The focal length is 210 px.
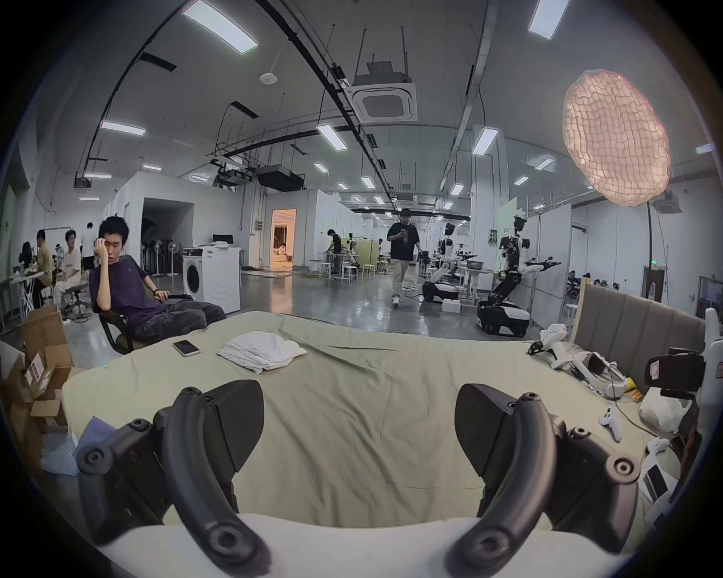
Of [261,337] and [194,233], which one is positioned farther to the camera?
[194,233]

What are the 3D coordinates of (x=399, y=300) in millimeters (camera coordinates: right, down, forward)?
(639, 182, 3603)

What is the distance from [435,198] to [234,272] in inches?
274.19

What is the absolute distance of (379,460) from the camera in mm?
314

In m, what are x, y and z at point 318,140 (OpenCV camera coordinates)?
(-1.354, -4.612, 5.460)

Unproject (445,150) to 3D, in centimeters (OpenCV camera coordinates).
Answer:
(260.8, -434.0, 540.7)

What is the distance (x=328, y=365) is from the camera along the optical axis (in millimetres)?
663

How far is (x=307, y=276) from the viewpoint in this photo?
19.583 feet

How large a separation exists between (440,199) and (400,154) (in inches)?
83.17

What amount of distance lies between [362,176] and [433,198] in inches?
104.80

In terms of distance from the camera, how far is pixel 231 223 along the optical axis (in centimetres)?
625.3

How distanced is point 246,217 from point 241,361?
7.387 meters

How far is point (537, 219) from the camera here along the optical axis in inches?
101.66

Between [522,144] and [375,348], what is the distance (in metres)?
7.525

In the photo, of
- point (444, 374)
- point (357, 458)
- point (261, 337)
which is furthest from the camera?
point (261, 337)

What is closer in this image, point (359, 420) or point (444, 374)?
point (359, 420)

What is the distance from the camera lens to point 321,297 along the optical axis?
3.886 meters

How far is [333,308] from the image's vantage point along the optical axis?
3271mm

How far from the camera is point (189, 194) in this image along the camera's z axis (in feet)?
15.215

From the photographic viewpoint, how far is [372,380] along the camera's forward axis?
0.597 m

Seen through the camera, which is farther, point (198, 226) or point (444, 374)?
point (198, 226)

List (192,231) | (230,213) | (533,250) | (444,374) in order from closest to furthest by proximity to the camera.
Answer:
(444,374) → (533,250) → (192,231) → (230,213)

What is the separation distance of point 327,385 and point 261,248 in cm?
748.5
